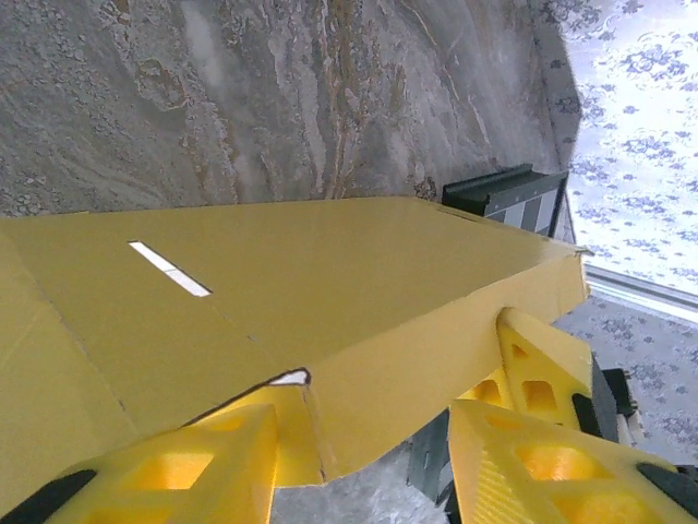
* **gripper advance to level with the yellow cardboard @ x=378, y=295 (cm):** 4.9
* **offset from gripper axis to the yellow cardboard @ x=378, y=295 (cm):** 0.6 to the right, 0.4 up
